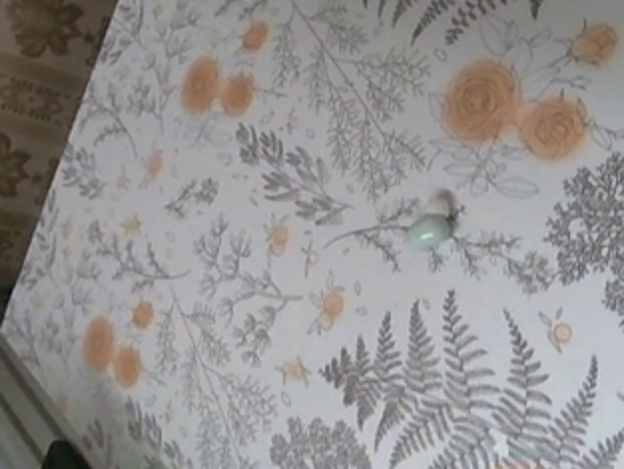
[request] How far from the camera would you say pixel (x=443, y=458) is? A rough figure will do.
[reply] Maybe 37 centimetres.
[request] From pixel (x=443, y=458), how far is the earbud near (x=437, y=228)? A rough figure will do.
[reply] It comes to 11 centimetres.
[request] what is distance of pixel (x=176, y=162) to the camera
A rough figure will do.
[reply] Roughly 54 centimetres from the viewpoint.
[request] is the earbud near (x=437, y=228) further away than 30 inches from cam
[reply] no
